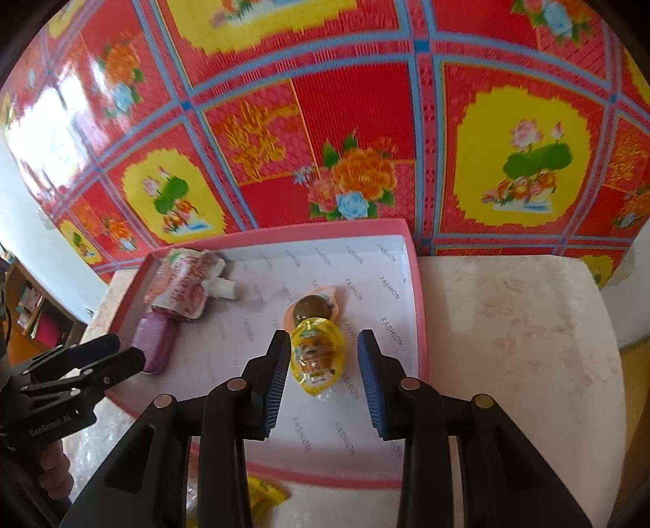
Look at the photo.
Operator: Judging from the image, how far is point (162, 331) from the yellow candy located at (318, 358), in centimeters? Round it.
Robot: approx 15 centimeters
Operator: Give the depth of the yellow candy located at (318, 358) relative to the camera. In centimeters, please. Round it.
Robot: The yellow candy located at (318, 358) sits about 14 centimeters away.
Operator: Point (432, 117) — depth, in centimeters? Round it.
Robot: It's roughly 11 centimeters from the lens.
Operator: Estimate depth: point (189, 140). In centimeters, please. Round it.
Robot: Estimated at 14 centimeters.
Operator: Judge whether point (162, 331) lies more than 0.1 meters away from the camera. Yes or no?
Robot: yes
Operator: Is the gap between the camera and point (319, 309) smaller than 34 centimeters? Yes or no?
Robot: yes
